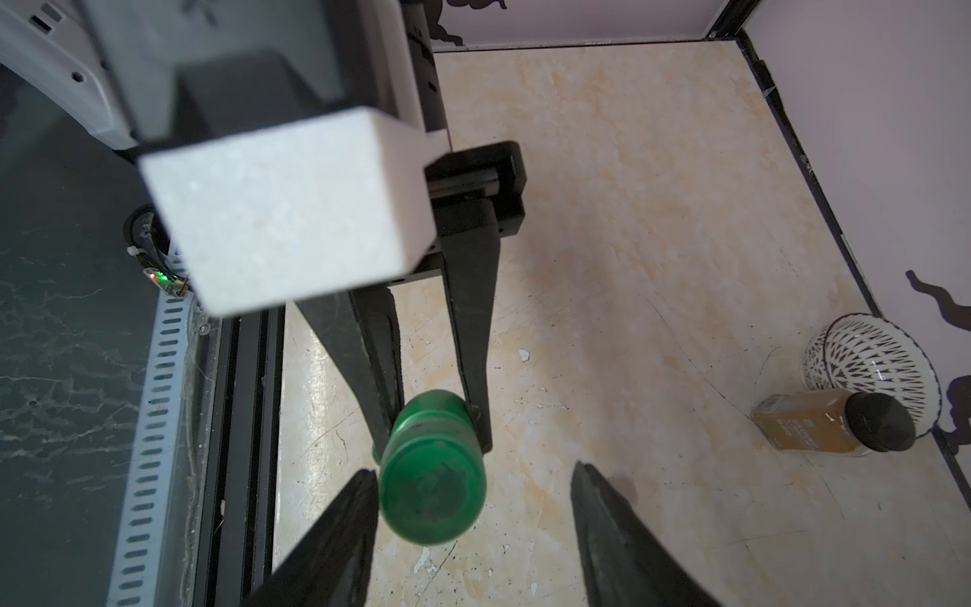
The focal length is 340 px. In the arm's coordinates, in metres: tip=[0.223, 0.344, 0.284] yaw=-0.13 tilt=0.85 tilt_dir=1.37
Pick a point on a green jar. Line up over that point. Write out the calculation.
Green jar: pixel (433, 471)
Spot straight below the gripper: (473, 483)
Offset right in the image ~ -0.013 m
Offset up in the image ~ 0.003 m
Image right, in the arm's axes = (cos(yaw), sin(yaw)) = (cos(-0.13), sin(-0.13)) = (0.992, -0.130)
Image up, in the arm's axes = (-sin(yaw), cos(yaw)) = (0.130, 0.992)
Move = offset right * image right + offset up * image up = -0.013 * (0.992, -0.130) + 0.003 * (0.130, 0.992) = (-0.013, 0.005) m
New position = tip + move = (0.223, 0.344) + (-0.013, 0.005) = (0.210, 0.349) m
Length of the move = sqrt((-0.013)**2 + 0.005**2) = 0.014 m
Lined up to begin with (within 0.02 m)? 0.014 < 0.02, so yes
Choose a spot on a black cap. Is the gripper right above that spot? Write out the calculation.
Black cap: pixel (878, 418)
Spot straight below the gripper: (473, 483)
Offset right in the image ~ 0.342 m
Offset up in the image ~ 0.029 m
Image right, in the arm's axes = (cos(yaw), sin(yaw)) = (cos(-0.13), sin(-0.13)) = (0.992, -0.130)
Image up, in the arm's axes = (-sin(yaw), cos(yaw)) = (0.130, 0.992)
Move = offset right * image right + offset up * image up = 0.342 * (0.992, -0.130) + 0.029 * (0.130, 0.992) = (0.343, -0.016) m
New position = tip + move = (0.223, 0.344) + (0.343, -0.016) = (0.566, 0.328) m
Length of the move = sqrt(0.343**2 + (-0.016)**2) = 0.343 m
Lined up (within 0.02 m)? 0.343 >= 0.02, so no
